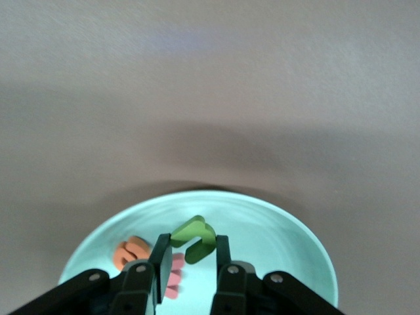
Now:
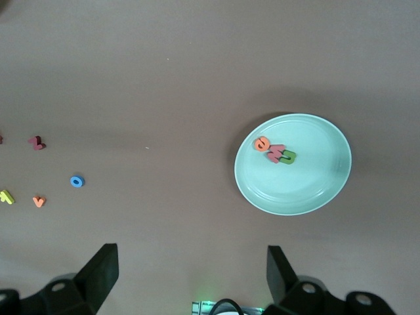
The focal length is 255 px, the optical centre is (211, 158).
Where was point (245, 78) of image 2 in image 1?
[77, 94]
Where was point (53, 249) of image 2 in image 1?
out of view
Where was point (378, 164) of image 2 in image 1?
[383, 289]
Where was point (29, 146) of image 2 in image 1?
out of view
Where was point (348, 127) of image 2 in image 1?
[325, 217]
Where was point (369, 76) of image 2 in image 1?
[366, 109]
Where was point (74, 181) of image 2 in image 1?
out of view
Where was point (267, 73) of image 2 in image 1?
[134, 85]
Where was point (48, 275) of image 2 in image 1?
out of view
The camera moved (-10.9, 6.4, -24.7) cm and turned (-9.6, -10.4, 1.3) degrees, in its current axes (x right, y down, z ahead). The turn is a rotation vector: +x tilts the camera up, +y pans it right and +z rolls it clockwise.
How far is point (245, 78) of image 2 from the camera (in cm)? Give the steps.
Same point in image 1: (77, 94)
Lens distortion: small
Without the rotation = (77, 94) rotated by (9.6, 10.4, -1.3) degrees = (124, 56)
Parallax in x = 124 - 245 = -121 px
Pixels from centre = 124 - 211 = -87 px
Depth = (focal length * move right - pixels from centre * move ahead) / parallax = (255 * (-10.9) - (-87) * (-24.7)) / (-121) = (-2779.5 - 2148.9) / (-121) = -4928.4 / (-121) = 40.7 cm
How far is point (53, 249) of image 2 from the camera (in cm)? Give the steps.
Same point in image 1: out of view, so can't triangulate
Depth ≈ 61.3 cm
